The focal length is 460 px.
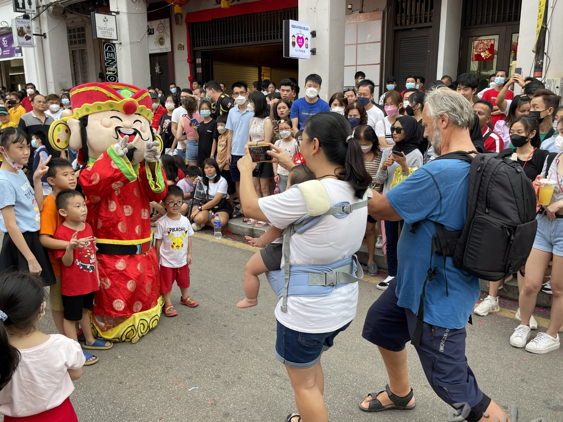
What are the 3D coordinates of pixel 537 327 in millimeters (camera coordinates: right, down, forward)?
(2067, 937, 3703)

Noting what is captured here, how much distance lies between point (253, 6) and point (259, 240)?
39.1ft

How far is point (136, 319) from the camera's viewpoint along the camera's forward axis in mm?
3659

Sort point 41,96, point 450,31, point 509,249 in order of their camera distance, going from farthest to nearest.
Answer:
point 450,31 → point 41,96 → point 509,249

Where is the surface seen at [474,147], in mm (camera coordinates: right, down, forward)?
(933, -305, 2233)

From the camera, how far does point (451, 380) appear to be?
2.10m

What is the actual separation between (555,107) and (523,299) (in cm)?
217

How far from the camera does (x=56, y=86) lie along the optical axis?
15.6 metres

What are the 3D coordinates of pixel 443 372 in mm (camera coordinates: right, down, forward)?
(742, 741, 2109)

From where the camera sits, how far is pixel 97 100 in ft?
11.7

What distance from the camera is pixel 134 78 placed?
13252 mm

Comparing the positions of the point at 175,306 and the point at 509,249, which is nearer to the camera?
the point at 509,249

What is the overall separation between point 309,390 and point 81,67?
18948mm

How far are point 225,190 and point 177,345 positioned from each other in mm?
3334

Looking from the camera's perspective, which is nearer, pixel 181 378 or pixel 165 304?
pixel 181 378

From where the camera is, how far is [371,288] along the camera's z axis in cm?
462

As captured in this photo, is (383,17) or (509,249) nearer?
(509,249)

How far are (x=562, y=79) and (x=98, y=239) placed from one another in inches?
271

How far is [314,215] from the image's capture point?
77.2 inches

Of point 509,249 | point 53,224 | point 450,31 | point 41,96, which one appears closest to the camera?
point 509,249

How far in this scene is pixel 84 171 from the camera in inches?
134

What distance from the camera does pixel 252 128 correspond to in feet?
21.7

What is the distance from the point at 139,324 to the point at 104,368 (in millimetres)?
456
